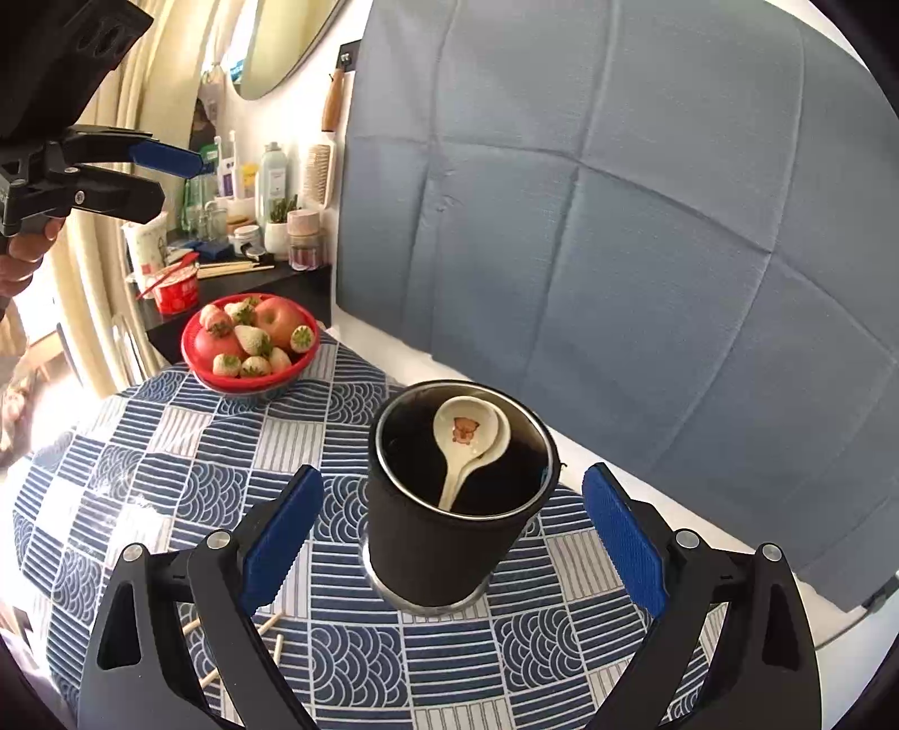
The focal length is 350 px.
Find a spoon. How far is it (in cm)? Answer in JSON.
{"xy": [472, 434], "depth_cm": 23.4}
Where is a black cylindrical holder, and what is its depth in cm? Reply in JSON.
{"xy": [428, 559], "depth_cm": 17.4}
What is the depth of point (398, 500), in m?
0.153
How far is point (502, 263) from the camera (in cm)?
38.0
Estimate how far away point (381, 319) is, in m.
0.554
